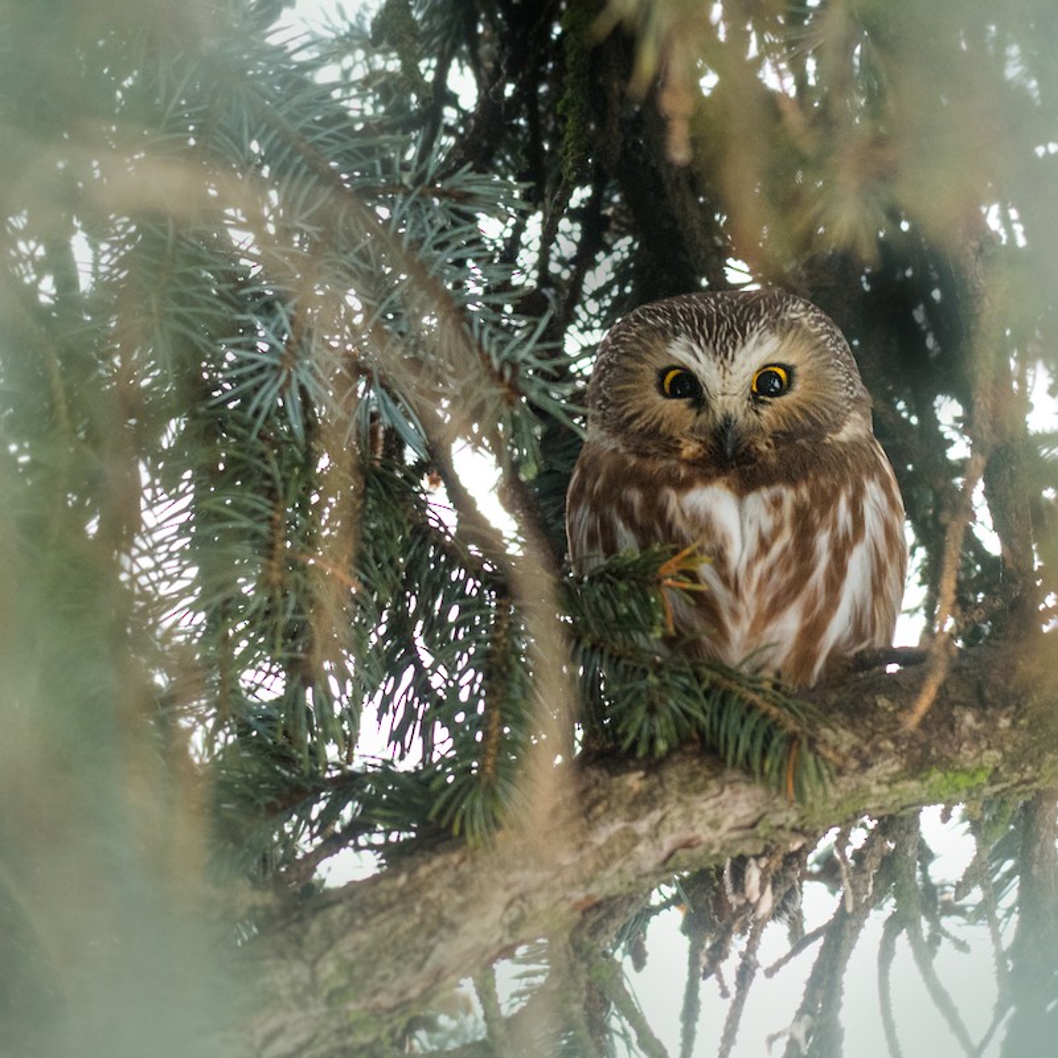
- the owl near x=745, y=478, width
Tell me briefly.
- Around 13 centimetres, I'd say.
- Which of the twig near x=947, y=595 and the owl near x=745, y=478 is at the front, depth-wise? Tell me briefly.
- The closer one is the twig.
